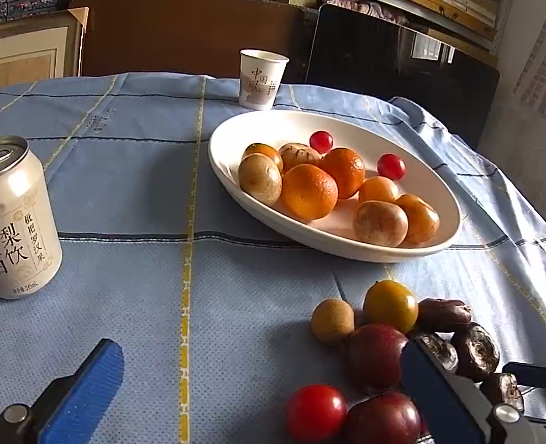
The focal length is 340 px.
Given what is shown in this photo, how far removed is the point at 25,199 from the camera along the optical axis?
0.147 metres

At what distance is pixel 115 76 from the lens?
0.524m

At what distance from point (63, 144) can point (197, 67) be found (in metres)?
0.988

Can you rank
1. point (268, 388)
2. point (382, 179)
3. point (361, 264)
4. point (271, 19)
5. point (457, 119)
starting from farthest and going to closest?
point (457, 119), point (271, 19), point (382, 179), point (361, 264), point (268, 388)

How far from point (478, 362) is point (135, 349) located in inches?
8.59

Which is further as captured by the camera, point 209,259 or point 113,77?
point 113,77

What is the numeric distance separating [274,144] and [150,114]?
0.177 meters

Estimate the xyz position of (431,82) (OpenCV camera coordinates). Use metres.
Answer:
(0.690, -0.617, 1.284)

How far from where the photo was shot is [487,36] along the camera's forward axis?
1.248 m

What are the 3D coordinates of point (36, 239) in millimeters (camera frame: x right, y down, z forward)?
(-137, 8, 163)

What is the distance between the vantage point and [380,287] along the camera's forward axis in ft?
0.666

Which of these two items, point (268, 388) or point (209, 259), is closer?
point (268, 388)

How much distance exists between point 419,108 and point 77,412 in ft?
2.443

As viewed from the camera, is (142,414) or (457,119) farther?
(457,119)

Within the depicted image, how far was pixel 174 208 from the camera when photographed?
27.1 cm

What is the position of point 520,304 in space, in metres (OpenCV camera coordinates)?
(0.241, 0.074, 0.258)

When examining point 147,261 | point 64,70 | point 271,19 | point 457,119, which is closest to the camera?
point 147,261

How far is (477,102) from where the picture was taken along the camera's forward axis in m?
1.355

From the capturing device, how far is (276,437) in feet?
0.478

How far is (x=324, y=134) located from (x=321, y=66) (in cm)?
95.9

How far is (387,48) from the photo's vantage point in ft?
3.858

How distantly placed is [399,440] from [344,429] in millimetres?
28

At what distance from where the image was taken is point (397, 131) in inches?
22.19
